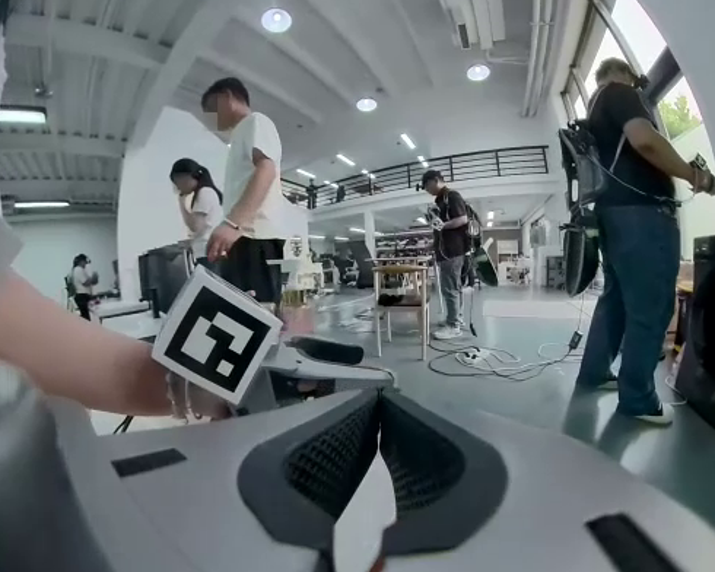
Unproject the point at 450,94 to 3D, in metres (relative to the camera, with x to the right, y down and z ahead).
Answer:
(2.544, -5.569, 4.729)

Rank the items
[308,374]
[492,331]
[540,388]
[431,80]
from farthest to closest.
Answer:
[431,80] > [492,331] > [540,388] > [308,374]

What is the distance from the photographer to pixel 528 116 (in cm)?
401.9

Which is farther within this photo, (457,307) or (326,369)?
(457,307)

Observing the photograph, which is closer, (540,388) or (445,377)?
(540,388)

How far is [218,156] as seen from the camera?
11.616ft

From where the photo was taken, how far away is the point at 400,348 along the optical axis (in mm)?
1887

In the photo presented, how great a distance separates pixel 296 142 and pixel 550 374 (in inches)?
353.26

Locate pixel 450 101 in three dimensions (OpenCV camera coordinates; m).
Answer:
(2.565, -5.381, 4.845)

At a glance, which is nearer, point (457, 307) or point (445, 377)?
point (445, 377)

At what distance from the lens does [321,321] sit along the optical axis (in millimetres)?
2941

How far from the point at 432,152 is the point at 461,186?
143.0cm

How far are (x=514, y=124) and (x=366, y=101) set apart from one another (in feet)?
13.46

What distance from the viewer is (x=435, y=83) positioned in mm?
4523

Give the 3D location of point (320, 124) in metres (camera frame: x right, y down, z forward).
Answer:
(-1.377, -5.430, 6.432)

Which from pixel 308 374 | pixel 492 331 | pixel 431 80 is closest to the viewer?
pixel 308 374

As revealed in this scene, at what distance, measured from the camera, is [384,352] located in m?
1.82

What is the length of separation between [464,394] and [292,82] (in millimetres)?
7442

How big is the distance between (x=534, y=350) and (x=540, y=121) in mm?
6646

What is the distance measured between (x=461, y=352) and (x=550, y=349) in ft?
2.50

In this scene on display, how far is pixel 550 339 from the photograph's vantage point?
153.0 cm

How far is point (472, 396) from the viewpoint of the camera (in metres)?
1.04

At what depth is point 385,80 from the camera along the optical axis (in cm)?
465.4
